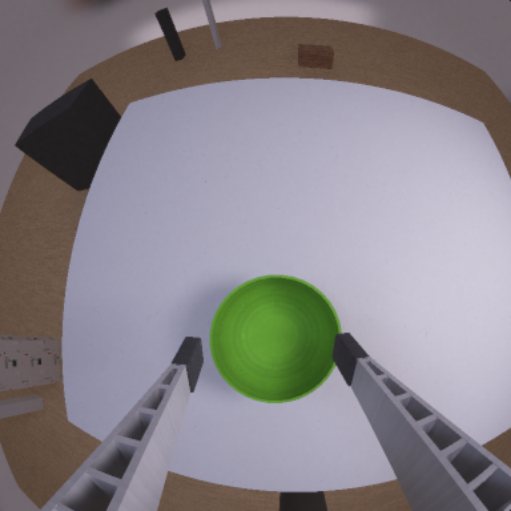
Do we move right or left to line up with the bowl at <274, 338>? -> Right.
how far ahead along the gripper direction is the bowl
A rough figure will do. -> About 127 millimeters.
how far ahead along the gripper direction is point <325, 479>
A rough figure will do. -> About 34 millimeters.
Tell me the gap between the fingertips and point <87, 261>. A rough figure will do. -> About 367 millimeters.
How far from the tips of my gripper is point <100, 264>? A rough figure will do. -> About 332 millimeters.
